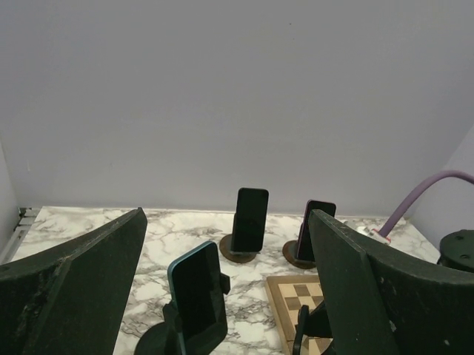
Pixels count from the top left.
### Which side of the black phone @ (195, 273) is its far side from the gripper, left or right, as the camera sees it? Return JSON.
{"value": "left"}

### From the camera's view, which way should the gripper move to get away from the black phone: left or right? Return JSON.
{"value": "right"}

